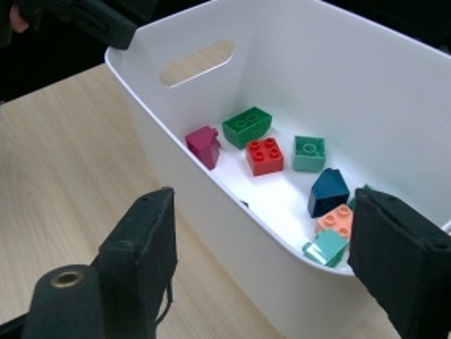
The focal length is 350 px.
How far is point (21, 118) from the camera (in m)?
0.454
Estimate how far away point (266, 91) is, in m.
0.385
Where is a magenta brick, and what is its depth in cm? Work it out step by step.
Pixel: (203, 146)
Opposite edges: (198, 130), (215, 165)
Size in pixels = √((215 - 198)² + (165 - 130)²) = 39 px
True size ≈ 3.9 cm
Distance from the camera = focal length × true size / size in pixels = 350 × 3.9 / 39 = 35.0 cm
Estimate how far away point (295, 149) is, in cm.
34.7
